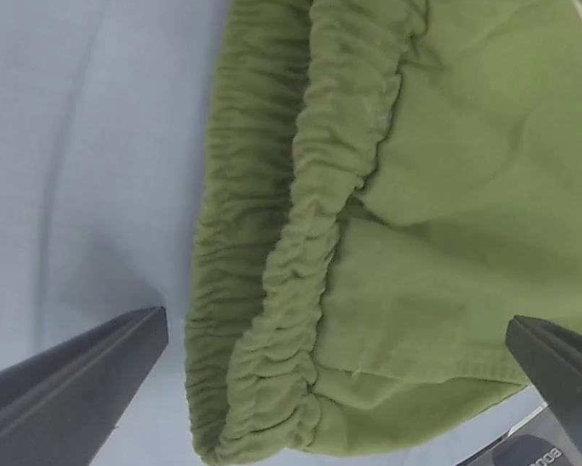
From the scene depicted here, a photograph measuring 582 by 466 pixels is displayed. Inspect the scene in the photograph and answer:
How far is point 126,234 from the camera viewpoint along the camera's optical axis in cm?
9.6

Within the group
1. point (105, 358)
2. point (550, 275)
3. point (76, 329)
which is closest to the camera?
point (105, 358)

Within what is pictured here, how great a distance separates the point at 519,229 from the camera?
0.130 meters

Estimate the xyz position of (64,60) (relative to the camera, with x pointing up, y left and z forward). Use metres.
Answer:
(0.038, 0.057, 0.077)

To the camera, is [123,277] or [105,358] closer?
[105,358]

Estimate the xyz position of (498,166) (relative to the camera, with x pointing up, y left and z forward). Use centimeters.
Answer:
(1.9, -6.6, 10.6)

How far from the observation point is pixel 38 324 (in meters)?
0.091

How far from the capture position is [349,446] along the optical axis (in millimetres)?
117

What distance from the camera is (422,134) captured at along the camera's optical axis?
9.3 centimetres

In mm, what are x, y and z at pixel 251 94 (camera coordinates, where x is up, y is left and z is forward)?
(33, 10, 87)

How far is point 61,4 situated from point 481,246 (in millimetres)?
146

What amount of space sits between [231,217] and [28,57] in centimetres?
6.4

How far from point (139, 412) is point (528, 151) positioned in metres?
0.154

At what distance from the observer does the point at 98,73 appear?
0.081 m

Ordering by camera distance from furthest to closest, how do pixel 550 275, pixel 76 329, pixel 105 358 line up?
pixel 550 275 → pixel 76 329 → pixel 105 358

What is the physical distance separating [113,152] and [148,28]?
0.108 feet

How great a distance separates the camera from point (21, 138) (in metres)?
0.078

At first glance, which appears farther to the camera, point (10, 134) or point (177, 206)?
point (177, 206)

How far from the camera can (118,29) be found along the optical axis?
0.080m

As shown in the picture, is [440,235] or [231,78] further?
[440,235]

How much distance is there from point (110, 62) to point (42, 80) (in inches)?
0.68

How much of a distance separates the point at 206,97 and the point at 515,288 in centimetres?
13.3

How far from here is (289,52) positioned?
8.6 cm
